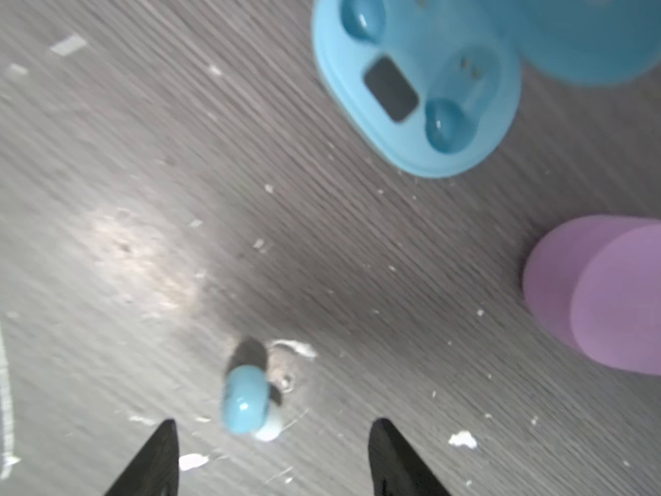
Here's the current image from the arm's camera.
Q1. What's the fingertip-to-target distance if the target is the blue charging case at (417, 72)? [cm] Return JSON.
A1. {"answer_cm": 9.7}

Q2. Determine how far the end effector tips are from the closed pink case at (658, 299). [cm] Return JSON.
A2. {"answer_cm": 10.7}

